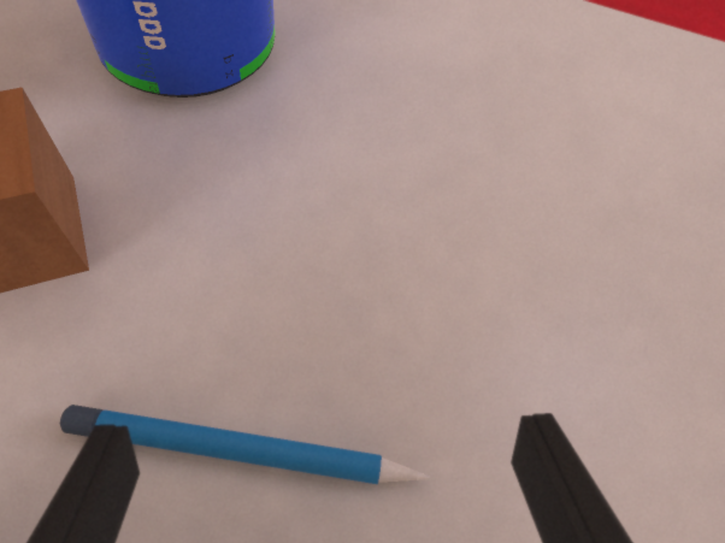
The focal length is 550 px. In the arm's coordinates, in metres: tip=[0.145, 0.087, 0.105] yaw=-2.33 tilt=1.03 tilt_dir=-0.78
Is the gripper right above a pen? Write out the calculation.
Pen: pixel (241, 447)
Going straight down, the gripper lands at: (320, 488)
Offset right in the image ≈ -0.021 m
Offset up in the image ≈ 0.010 m
Image right, in the arm's axes = (cos(yaw), sin(yaw)) = (cos(-2.33), sin(-2.33)) = (-0.688, -0.725)
Image up, in the arm's axes = (-sin(yaw), cos(yaw)) = (0.725, -0.688)
Move = offset right × image right + offset up × image up = -0.021 × (-0.688, -0.725) + 0.010 × (0.725, -0.688) = (0.022, 0.008) m
New position = tip + move = (0.145, 0.087) + (0.022, 0.008) = (0.167, 0.095) m
Length of the move = √(0.022² + 0.008²) = 0.023 m
Lined up (within 0.02 m)? 0.023 ≥ 0.02, so no
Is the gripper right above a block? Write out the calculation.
Block: pixel (10, 199)
Going straight down, the gripper lands at: (320, 488)
Offset right in the image ≈ -0.081 m
Offset up in the image ≈ 0.068 m
Image right, in the arm's axes = (cos(yaw), sin(yaw)) = (cos(-2.33), sin(-2.33)) = (-0.688, -0.725)
Image up, in the arm's axes = (-sin(yaw), cos(yaw)) = (0.725, -0.688)
Move = offset right × image right + offset up × image up = -0.081 × (-0.688, -0.725) + 0.068 × (0.725, -0.688) = (0.105, 0.012) m
New position = tip + move = (0.145, 0.087) + (0.105, 0.012) = (0.250, 0.099) m
Length of the move = √(0.105² + 0.012²) = 0.106 m
Lined up (within 0.02 m)? 0.106 ≥ 0.02, so no
